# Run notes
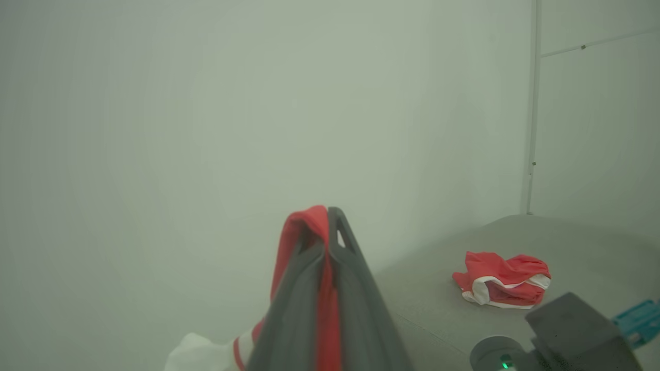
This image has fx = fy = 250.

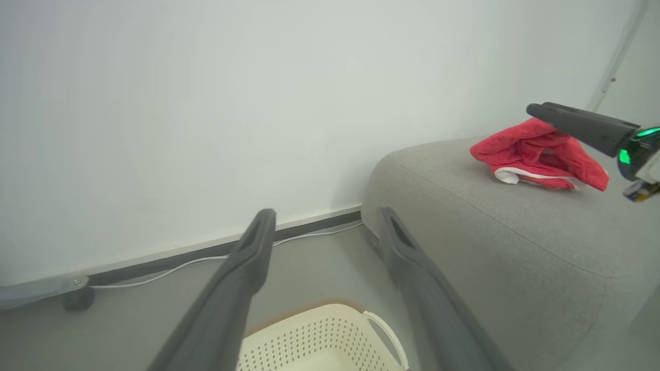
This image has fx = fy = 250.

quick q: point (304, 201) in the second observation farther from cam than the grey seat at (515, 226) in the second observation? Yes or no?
Yes
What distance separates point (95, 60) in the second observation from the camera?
The camera is 44.4 centimeters from point (95, 60) in the second observation.
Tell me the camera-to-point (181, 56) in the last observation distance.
50.2 centimeters.
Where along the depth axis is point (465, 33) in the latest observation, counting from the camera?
About 75.8 centimeters from the camera.
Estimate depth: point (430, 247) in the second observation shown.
Depth: 56.3 centimeters.
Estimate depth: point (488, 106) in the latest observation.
About 101.7 centimeters from the camera.
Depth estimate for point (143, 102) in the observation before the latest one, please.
About 47.5 centimeters from the camera.
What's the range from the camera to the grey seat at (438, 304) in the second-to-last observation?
That's 57.4 centimeters.
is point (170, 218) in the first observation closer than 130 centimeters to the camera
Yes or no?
Yes
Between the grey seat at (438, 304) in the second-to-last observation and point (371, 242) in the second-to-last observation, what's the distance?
Estimated: 34.2 centimeters.
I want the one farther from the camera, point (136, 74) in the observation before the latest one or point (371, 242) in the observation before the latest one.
Point (371, 242) in the observation before the latest one is deeper.
